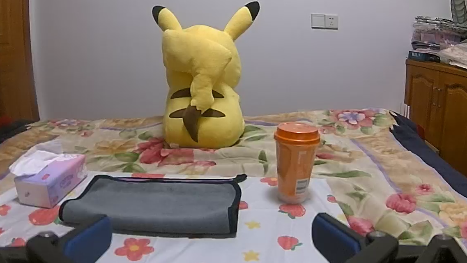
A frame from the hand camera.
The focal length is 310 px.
If a vertical line is drawn on the image halfway between the orange cup @ (297, 141) and the yellow plush toy @ (201, 57), is the yellow plush toy @ (201, 57) to its right or left? left
Scanning this photo from bottom to top, which do you reach first, the orange cup @ (297, 141) or the yellow plush toy @ (201, 57)? the orange cup
To shift a zoomed-in viewing window from the yellow plush toy @ (201, 57) over to the orange cup @ (297, 141), would the window move left or right? right
If the yellow plush toy @ (201, 57) and the orange cup @ (297, 141) were lined up directly in front of the lens without changing how far each is from it, which would stay fully visible, the orange cup @ (297, 141) or the yellow plush toy @ (201, 57)? the orange cup
Is less or more of the tissue box @ (44, 189) found on the photo's right half than on its left half? less
